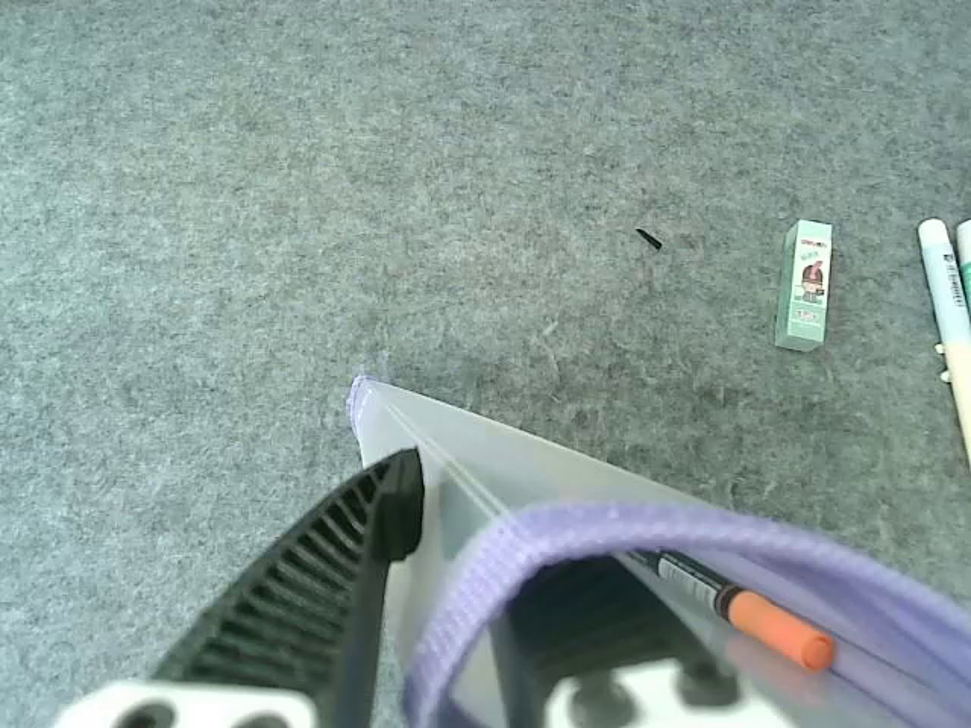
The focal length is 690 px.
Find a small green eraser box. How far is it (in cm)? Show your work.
Pixel: (807, 251)
Edge pixels: (798, 349), (810, 222)
Apparent span = √((810 - 798)² + (349 - 222)²) = 128 px
Actual span ≈ 5.2 cm
Depth = focal length × actual span / apparent span = 690 × 5.2 / 128 = 28.0 cm
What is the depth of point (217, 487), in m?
0.267
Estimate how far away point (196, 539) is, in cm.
26.5
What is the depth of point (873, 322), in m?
0.286
